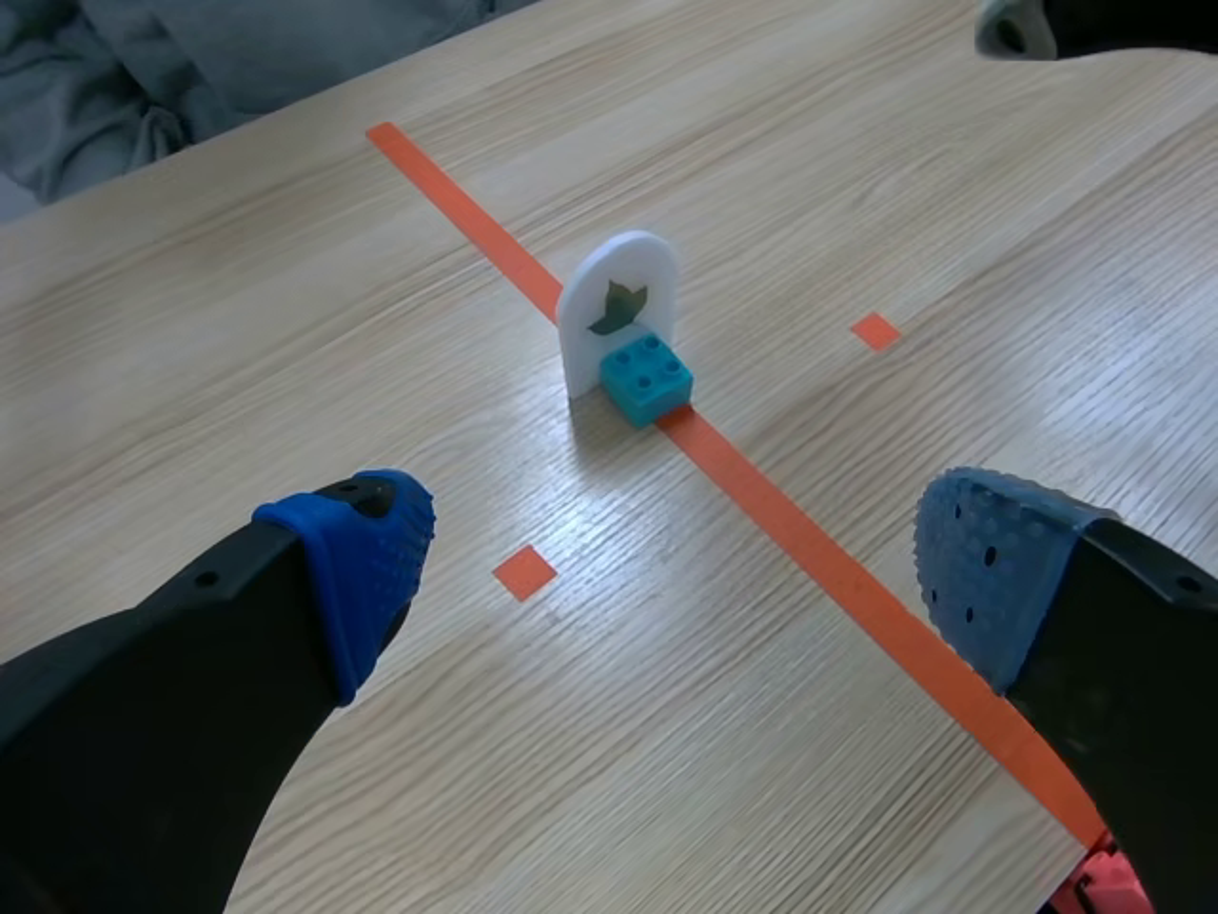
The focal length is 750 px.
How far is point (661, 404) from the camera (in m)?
0.350
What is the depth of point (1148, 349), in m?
0.372
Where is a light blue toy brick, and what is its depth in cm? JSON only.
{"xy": [644, 376], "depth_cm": 34.3}
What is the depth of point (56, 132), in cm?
61.9
